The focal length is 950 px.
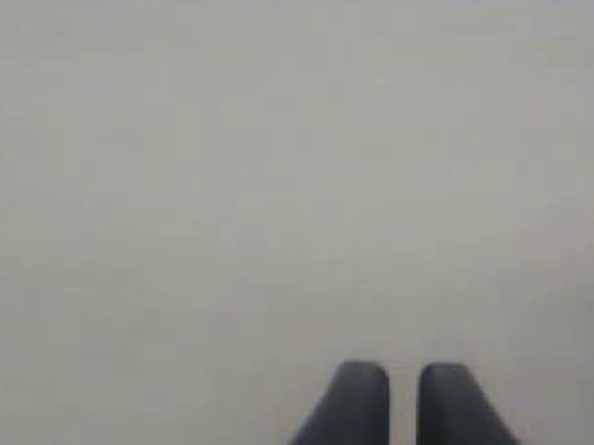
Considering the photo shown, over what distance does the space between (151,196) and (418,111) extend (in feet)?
0.531

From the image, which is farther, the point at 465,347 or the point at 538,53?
the point at 538,53

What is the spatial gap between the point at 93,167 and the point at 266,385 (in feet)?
0.603

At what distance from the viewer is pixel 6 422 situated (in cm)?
36.0

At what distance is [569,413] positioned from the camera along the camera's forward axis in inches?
13.62

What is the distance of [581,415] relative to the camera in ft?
1.134

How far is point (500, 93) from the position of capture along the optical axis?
55.6cm

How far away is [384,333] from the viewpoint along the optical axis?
387 mm

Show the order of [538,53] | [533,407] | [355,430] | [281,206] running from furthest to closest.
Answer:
[538,53]
[281,206]
[533,407]
[355,430]

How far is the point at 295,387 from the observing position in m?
0.366

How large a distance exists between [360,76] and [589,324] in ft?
0.815

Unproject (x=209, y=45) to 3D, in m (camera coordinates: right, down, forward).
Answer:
(-0.055, -0.113, 0.619)

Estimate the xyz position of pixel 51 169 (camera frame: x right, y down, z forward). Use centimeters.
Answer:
(-12.2, -2.7, 49.9)

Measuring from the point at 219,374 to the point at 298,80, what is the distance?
0.250 meters

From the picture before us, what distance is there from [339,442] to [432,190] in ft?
1.270

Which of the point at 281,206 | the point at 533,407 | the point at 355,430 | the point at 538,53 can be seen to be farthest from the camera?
the point at 538,53

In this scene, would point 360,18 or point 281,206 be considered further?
point 360,18

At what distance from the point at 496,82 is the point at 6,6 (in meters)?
0.335

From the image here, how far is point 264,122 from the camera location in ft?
1.748

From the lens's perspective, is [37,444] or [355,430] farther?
[37,444]

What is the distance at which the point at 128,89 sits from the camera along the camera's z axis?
1.864 ft

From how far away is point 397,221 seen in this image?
17.74 inches

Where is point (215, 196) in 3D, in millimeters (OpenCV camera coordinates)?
(-39, -13, 475)
